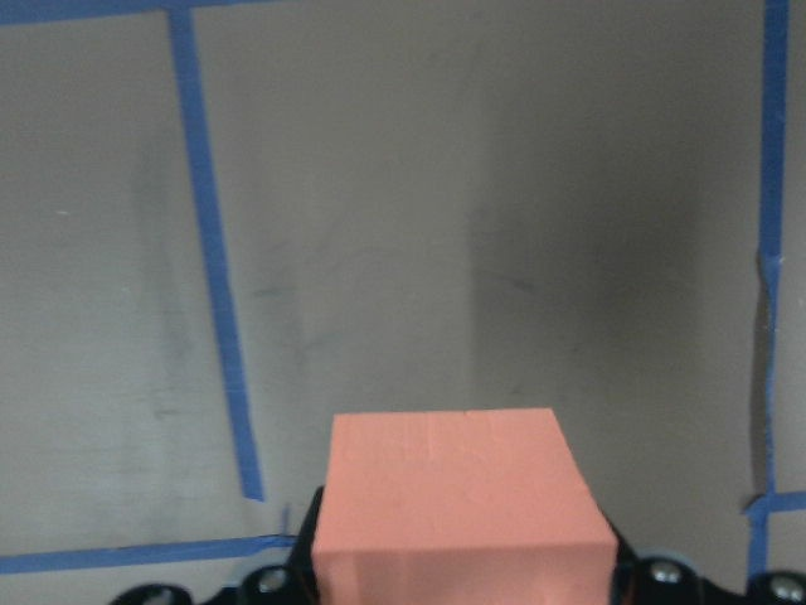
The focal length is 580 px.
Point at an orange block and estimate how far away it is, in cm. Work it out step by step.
Position in the image: (451, 507)
Opposite edges: (321, 506), (596, 506)
Apparent size = 596 - 321 = 275 px
Real size ≈ 5.8 cm
Distance = focal length * real size / apparent size = 580 * 5.8 / 275 = 12.2 cm
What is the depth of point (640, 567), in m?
0.111
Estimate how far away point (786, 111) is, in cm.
24.0
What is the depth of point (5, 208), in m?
0.240
